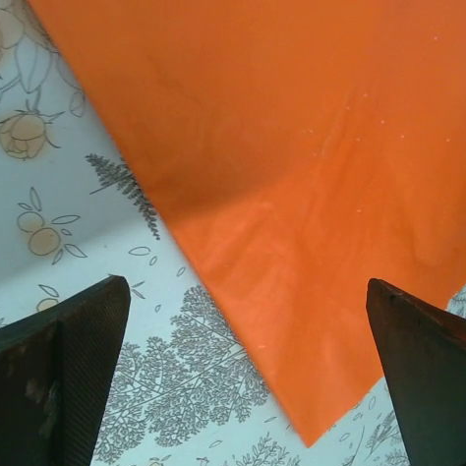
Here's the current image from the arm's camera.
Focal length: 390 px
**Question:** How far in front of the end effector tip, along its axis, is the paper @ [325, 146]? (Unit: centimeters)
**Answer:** 10.0 centimeters.

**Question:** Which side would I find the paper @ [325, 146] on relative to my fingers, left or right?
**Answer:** Right.

